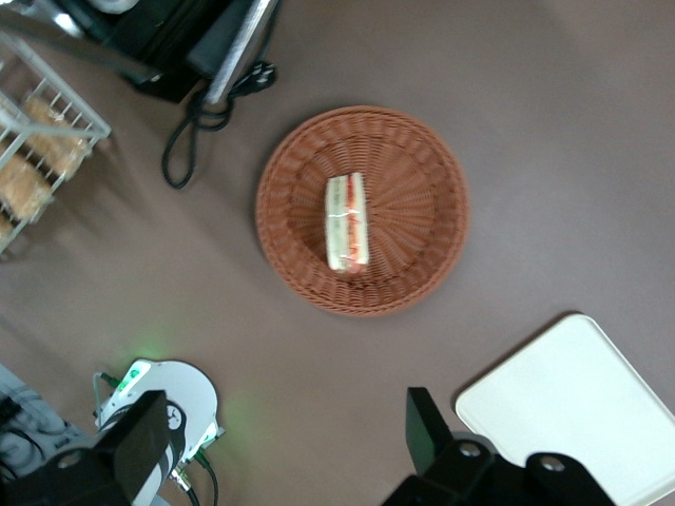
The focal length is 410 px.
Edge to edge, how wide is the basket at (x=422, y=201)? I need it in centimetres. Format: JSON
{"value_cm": 29.4}
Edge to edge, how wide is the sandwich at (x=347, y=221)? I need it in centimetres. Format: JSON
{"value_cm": 5.6}
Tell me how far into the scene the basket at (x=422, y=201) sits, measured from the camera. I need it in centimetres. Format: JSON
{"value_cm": 59.6}
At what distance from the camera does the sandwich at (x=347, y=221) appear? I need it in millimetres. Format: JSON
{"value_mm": 538}
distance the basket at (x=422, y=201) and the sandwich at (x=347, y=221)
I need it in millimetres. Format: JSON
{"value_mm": 129}
